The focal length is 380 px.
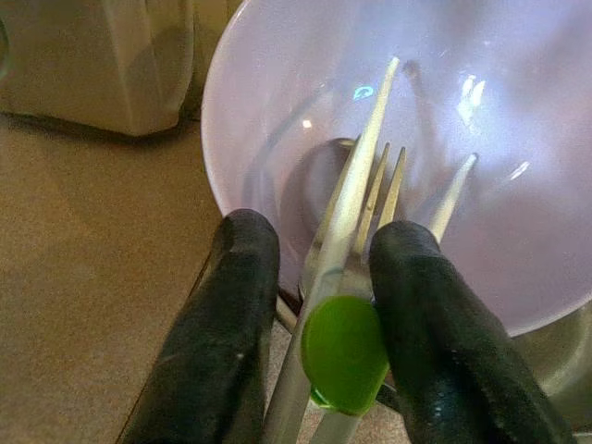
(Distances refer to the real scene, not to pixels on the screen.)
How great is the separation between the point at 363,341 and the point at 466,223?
0.09m

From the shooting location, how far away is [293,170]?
6.23 inches

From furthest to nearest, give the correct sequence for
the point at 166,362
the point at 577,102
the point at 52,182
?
the point at 52,182
the point at 577,102
the point at 166,362

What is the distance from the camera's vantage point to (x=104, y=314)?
13.9 cm

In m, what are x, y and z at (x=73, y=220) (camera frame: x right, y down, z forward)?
(-0.103, -0.002, 0.169)

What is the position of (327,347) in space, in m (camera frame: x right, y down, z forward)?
(0.007, 0.029, 0.087)

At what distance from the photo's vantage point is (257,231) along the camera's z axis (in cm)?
9.3

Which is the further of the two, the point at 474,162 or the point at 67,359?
the point at 474,162

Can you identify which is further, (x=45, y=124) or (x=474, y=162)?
(x=45, y=124)

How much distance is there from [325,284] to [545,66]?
0.13 m

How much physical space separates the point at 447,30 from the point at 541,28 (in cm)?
3.4

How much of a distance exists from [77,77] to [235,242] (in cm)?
13.9

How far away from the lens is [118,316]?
0.14 m

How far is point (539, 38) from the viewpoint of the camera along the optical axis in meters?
0.14

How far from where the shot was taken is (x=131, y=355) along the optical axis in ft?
0.43

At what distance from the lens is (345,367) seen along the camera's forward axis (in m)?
0.09

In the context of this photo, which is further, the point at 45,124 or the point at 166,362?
the point at 45,124

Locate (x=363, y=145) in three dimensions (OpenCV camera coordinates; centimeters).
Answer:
(2.5, -3.0, 14.1)

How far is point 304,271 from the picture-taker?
11.9cm

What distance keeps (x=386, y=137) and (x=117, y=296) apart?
5.19 inches

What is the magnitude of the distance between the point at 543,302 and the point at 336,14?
0.412 feet

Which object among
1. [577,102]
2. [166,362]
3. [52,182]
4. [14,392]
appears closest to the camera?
[166,362]

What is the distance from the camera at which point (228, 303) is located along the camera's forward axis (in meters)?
0.07
